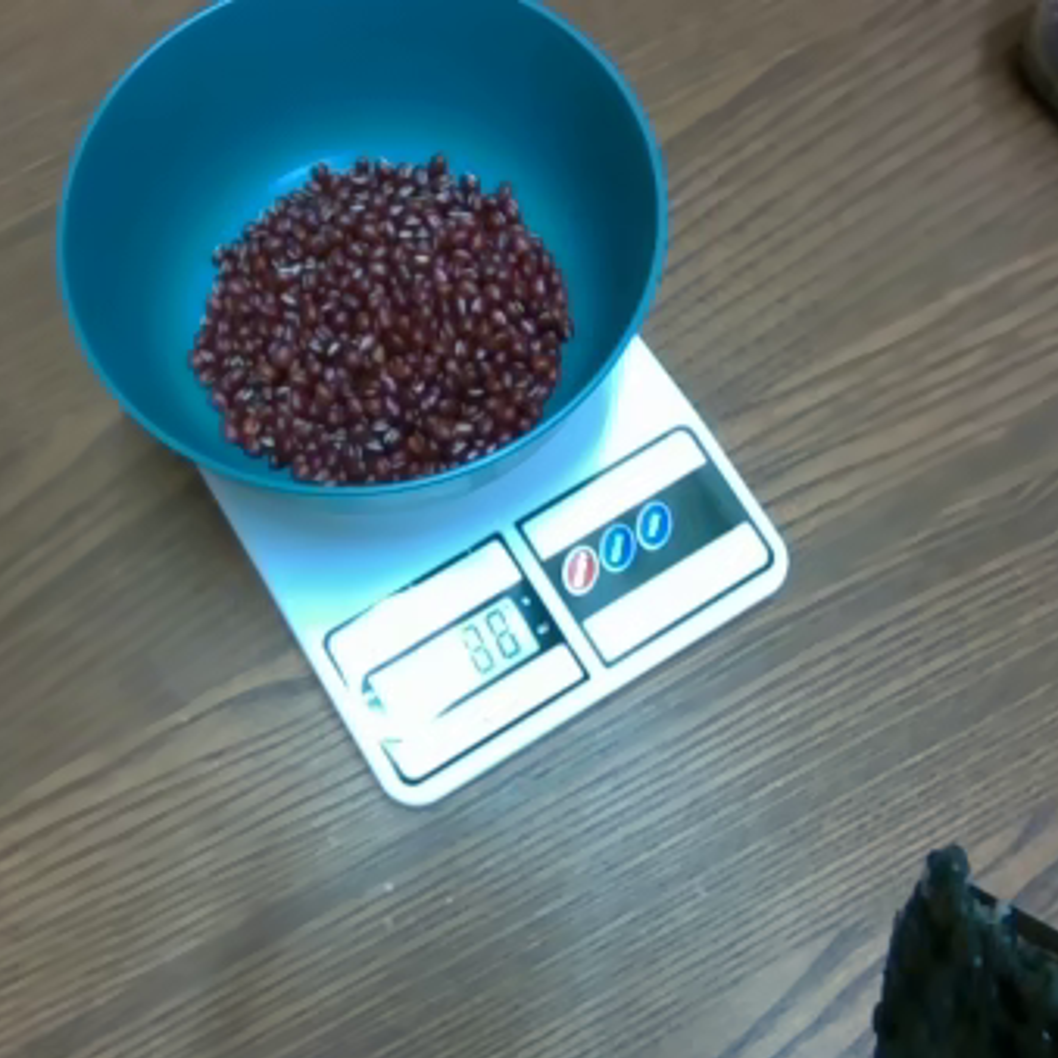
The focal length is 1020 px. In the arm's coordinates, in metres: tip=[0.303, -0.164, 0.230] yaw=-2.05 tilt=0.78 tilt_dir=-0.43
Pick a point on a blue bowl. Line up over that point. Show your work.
Blue bowl: pixel (135, 232)
Spot straight below the gripper: (454, 908)
Offset right in the image ≈ -0.095 m
Offset up in the image ≈ 0.195 m
Image right, in the arm's axes = (cos(yaw), sin(yaw)) = (cos(-2.05), sin(-2.05)) = (-0.461, -0.887)
Image up, in the arm's axes = (-sin(yaw), cos(yaw)) = (0.887, -0.461)
Move = offset right · image right + offset up · image up = -0.095 · (-0.461, -0.887) + 0.195 · (0.887, -0.461) = (0.217, -0.006) m
New position = tip + move = (0.303, -0.164) + (0.217, -0.006) = (0.520, -0.170) m
Distance to move = √(0.217² + (-0.006)²) = 0.217 m
Lined up already (within 0.02 m)? 0.217 ≥ 0.02, so no
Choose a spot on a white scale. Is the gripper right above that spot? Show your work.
White scale: pixel (672, 563)
Spot straight below the gripper: (454, 908)
Offset right in the image ≈ 0.072 m
Offset up in the image ≈ 0.107 m
Image right, in the arm's axes = (cos(yaw), sin(yaw)) = (cos(-2.05), sin(-2.05)) = (-0.461, -0.887)
Image up, in the arm's axes = (-sin(yaw), cos(yaw)) = (0.887, -0.461)
Move = offset right · image right + offset up · image up = 0.072 · (-0.461, -0.887) + 0.107 · (0.887, -0.461) = (0.062, -0.113) m
New position = tip + move = (0.303, -0.164) + (0.062, -0.113) = (0.365, -0.277) m
Distance to move = √(0.062² + (-0.113)²) = 0.129 m
Lined up (within 0.02 m)? 0.129 ≥ 0.02, so no
